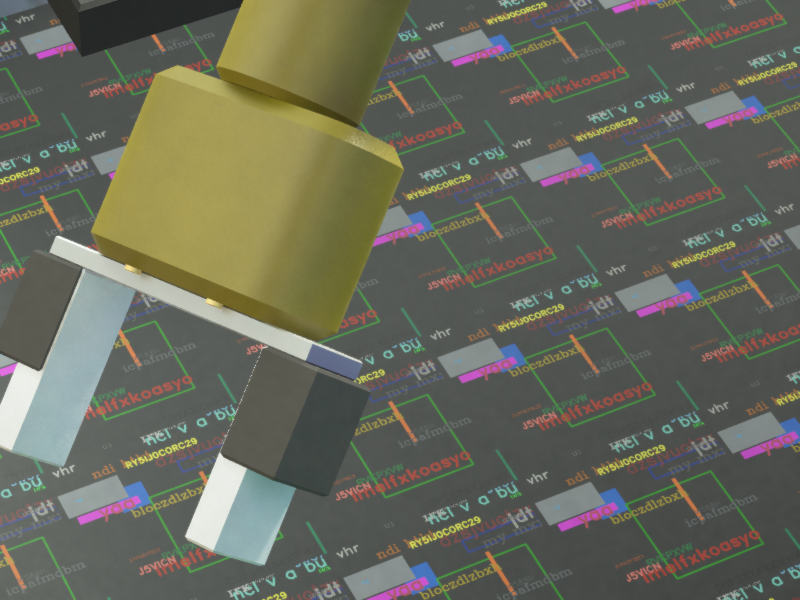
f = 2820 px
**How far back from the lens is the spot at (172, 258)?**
The spot at (172, 258) sits about 80.2 cm away.

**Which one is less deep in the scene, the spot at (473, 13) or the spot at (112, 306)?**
The spot at (112, 306) is in front.

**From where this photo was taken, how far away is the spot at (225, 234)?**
Roughly 79.2 cm from the viewpoint.

